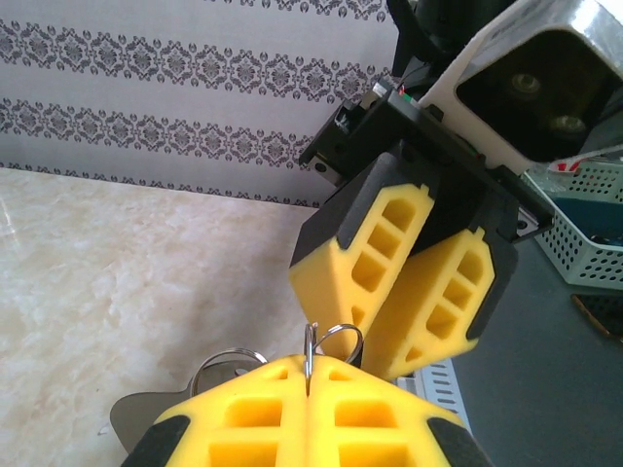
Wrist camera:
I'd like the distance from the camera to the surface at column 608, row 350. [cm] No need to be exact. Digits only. 48
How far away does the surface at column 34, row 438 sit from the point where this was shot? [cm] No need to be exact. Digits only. 33
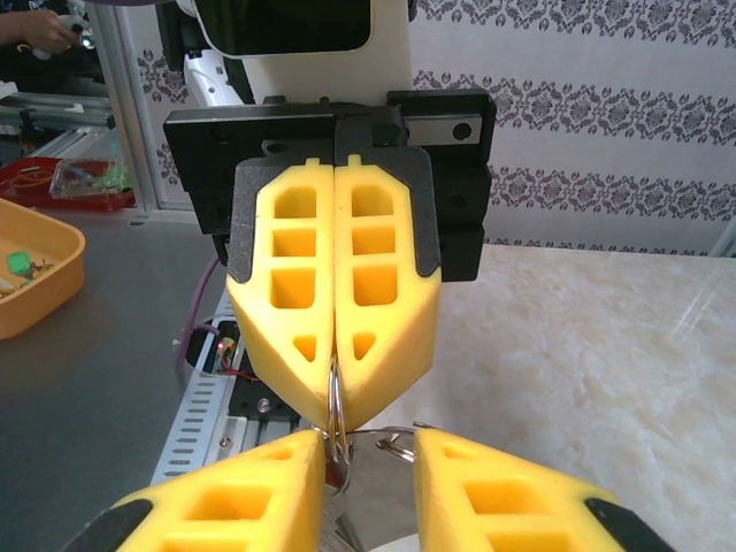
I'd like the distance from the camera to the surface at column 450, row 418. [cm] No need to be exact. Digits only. 46
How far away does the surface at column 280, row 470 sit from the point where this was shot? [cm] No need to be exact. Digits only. 7
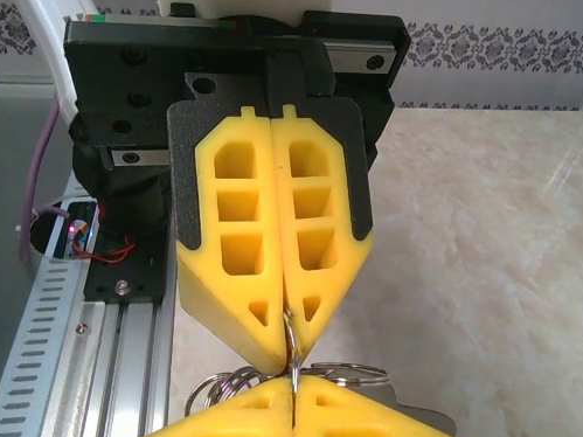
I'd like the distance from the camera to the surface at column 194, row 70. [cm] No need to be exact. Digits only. 13
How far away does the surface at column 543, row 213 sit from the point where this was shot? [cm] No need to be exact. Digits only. 56
